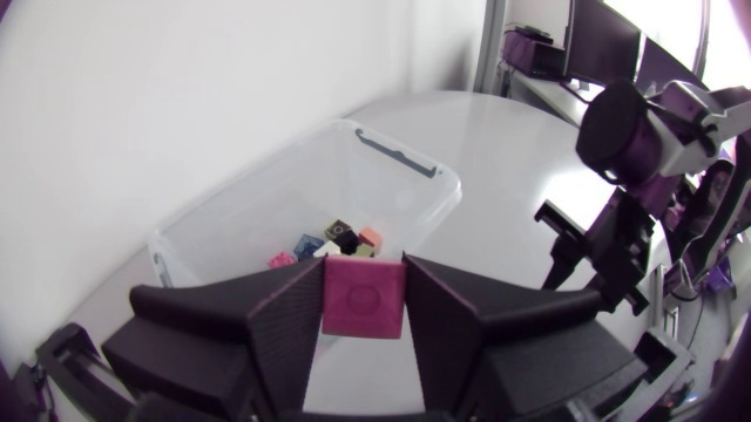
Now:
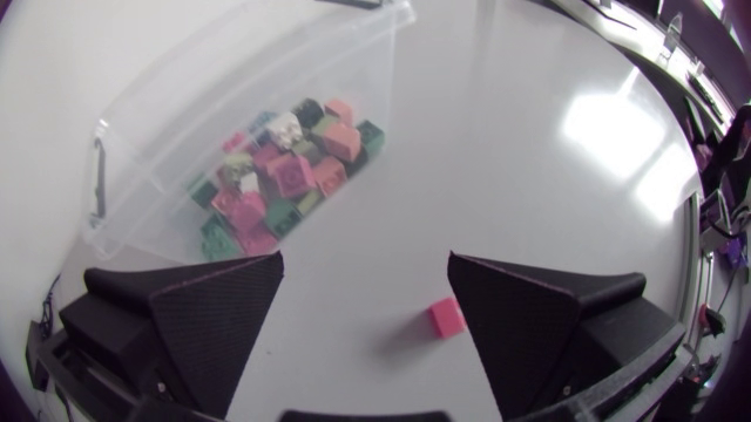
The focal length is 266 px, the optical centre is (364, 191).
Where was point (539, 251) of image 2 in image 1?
hidden
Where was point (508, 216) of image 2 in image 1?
hidden
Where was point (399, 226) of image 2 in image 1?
hidden
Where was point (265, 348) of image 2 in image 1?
out of view
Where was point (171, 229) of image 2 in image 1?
hidden
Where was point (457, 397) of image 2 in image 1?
out of view
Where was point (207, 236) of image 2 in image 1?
hidden
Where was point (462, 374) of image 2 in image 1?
out of view
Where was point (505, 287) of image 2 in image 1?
on the gripper
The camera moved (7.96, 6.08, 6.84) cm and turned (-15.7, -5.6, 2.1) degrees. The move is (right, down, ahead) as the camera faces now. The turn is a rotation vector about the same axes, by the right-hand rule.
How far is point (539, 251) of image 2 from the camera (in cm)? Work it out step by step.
Match in image 1: hidden, so can't triangulate
Depth ≈ 22.7 cm
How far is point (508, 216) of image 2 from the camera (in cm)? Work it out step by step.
Match in image 1: hidden, so can't triangulate
Depth ≈ 25.2 cm
